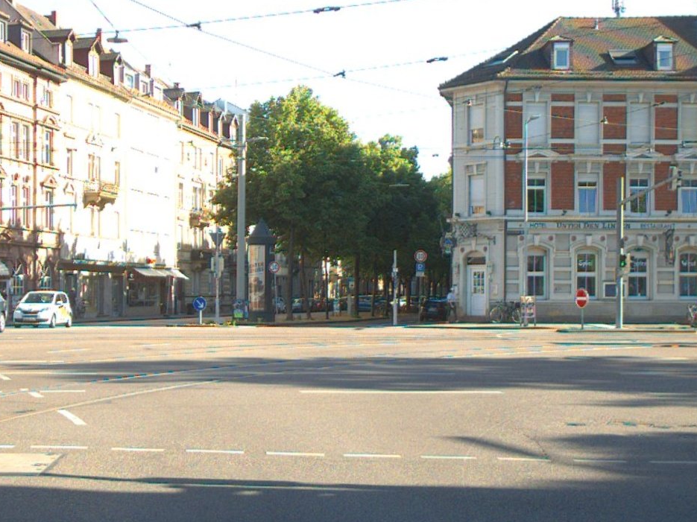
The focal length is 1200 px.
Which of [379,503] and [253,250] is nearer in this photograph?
[379,503]

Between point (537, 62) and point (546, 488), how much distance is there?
52.4m

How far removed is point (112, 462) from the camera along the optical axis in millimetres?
9742

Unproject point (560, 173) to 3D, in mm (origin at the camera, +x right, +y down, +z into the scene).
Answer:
(10149, -4036, 59024)

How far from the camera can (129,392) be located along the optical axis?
52.4 feet

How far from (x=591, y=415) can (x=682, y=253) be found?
47.6 m

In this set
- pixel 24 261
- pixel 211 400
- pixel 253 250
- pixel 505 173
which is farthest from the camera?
pixel 24 261

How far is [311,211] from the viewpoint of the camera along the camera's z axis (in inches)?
2734

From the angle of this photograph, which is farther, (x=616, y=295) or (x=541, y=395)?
(x=616, y=295)

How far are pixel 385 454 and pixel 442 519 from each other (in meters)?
2.87

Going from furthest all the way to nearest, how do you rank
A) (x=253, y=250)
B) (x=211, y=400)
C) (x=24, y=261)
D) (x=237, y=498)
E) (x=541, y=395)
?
(x=24, y=261), (x=253, y=250), (x=541, y=395), (x=211, y=400), (x=237, y=498)

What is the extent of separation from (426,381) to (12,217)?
55009 mm

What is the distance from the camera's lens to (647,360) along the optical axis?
24.4 meters

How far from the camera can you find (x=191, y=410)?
1389cm

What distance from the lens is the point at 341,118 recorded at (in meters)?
71.7

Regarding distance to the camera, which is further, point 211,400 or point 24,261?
point 24,261

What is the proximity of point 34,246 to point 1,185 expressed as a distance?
518cm

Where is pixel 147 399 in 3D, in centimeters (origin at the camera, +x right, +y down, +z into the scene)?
(-253, 167, 1502)

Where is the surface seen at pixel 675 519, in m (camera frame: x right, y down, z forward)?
(2.17, 1.65, 8.20)

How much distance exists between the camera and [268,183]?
68.0m

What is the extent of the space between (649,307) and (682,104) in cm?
953

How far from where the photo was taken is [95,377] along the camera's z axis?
731 inches

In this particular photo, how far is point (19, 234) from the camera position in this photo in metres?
70.1
